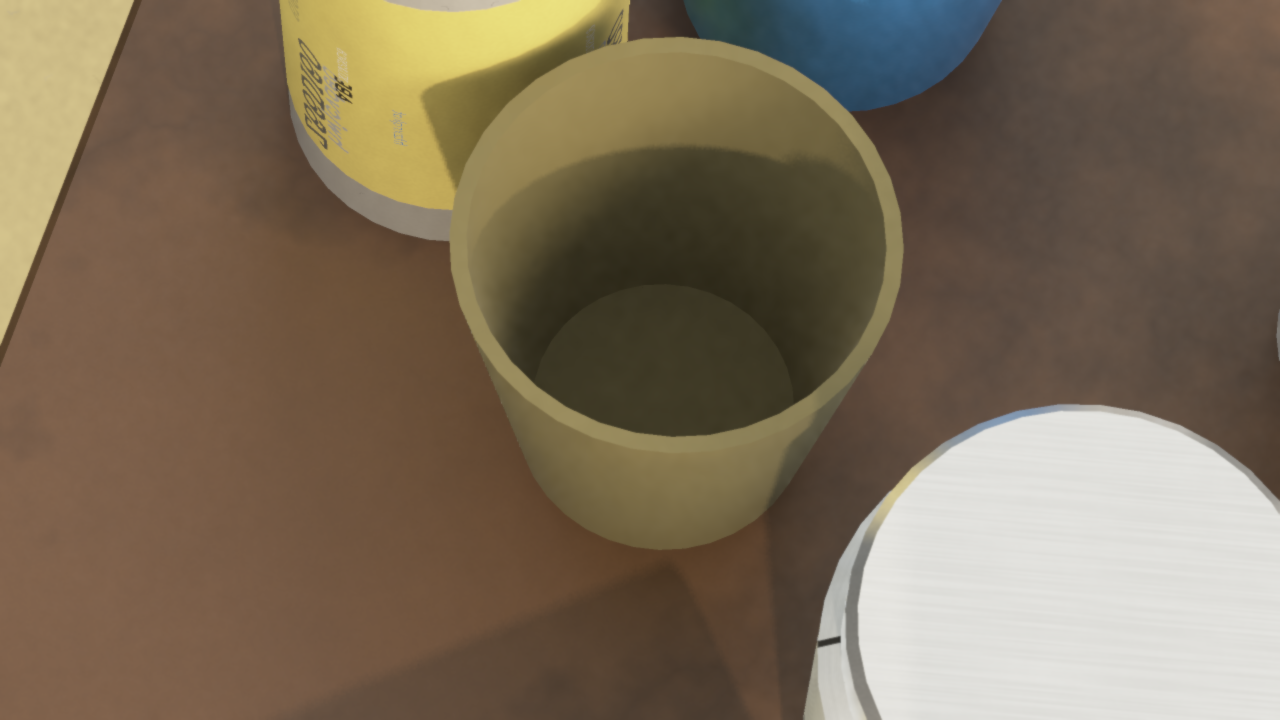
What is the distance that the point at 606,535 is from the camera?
915 mm

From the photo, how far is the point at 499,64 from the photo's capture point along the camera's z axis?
0.871 metres

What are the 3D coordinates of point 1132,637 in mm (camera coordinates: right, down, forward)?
(81, 46, 804)

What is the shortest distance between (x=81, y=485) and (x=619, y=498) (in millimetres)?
109

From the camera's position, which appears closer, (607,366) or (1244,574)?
(1244,574)

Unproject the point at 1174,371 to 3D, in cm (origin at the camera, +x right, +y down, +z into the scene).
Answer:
(10.2, 0.2, 93.5)

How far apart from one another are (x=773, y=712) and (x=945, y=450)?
107mm

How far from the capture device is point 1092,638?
2.636 ft

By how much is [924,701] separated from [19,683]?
0.634ft

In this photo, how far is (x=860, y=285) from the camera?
34.39 inches

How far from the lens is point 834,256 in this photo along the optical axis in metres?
0.888

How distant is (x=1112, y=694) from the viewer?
800 millimetres

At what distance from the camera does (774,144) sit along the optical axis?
2.899 ft

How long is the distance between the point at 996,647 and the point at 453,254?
0.123 m

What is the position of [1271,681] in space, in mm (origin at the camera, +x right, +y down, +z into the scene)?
(104, 53, 802)

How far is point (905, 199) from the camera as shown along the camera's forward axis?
947mm

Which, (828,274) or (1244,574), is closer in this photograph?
(1244,574)

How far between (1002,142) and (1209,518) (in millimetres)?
158

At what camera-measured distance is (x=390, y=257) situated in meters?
0.939

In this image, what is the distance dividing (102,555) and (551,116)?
12.4 centimetres
